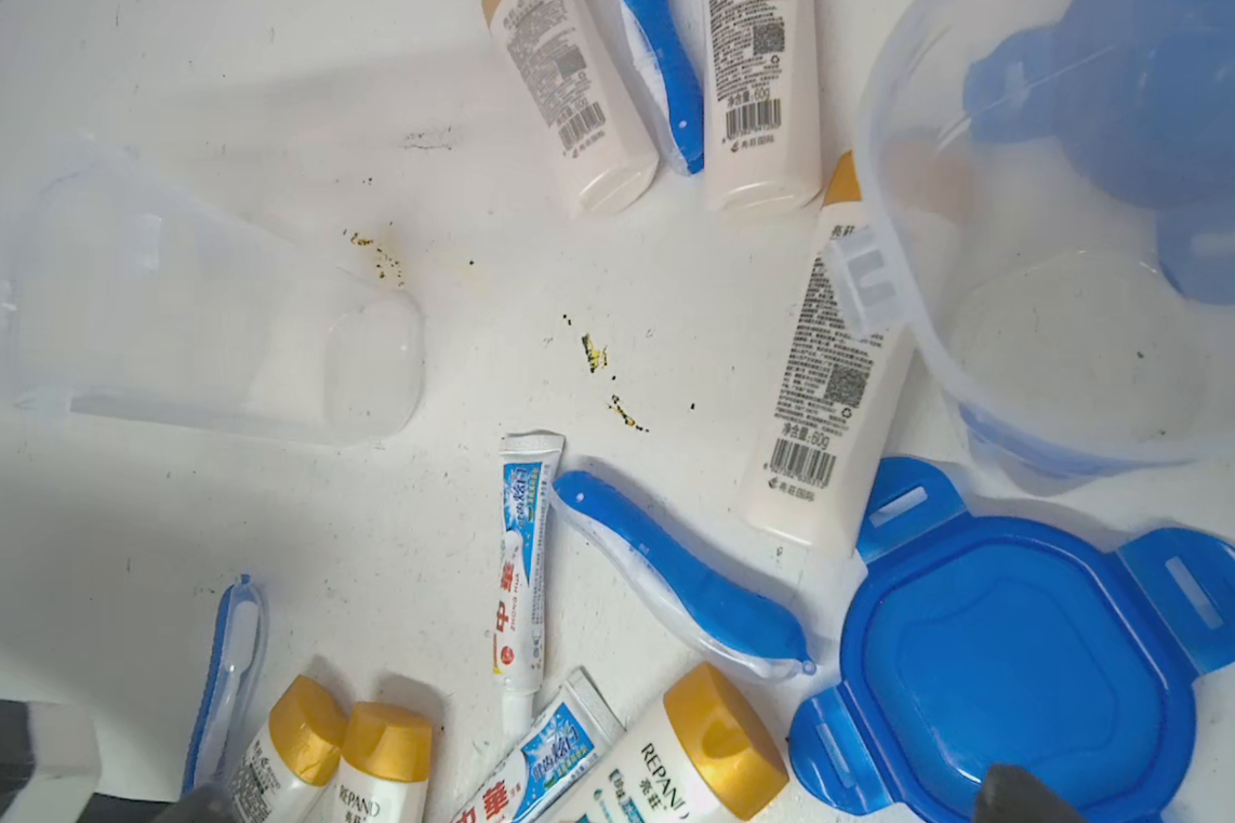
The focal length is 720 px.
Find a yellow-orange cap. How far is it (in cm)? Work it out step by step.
Pixel: (732, 746)
Endpoints: (694, 765), (758, 716)
Span in pixels = √((758 − 694)² + (765 − 716)²) = 81 px
True span ≈ 2.4 cm
Distance = focal length × true span / span in pixels = 720 × 2.4 / 81 = 21.3 cm
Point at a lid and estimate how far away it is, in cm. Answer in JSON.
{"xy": [1027, 648], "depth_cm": 19.5}
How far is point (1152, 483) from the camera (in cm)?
19.7
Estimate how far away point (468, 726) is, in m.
0.285
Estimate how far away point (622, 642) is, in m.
0.260
